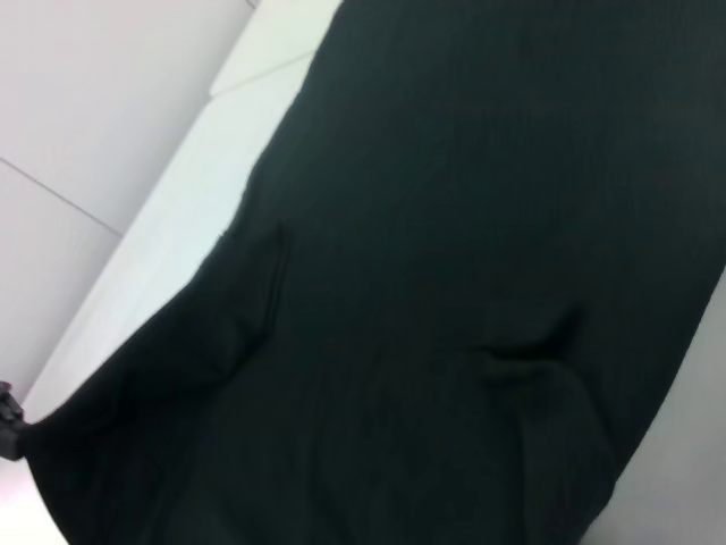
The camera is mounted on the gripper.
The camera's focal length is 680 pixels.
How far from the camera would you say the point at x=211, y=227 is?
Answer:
Roughly 70.7 cm.
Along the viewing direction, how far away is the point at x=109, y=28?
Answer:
Roughly 94.6 cm.
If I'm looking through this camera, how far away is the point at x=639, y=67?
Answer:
Roughly 37.2 cm.
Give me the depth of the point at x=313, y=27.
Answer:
Roughly 80.1 cm.
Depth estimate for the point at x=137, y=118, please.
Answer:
Roughly 98.1 cm.
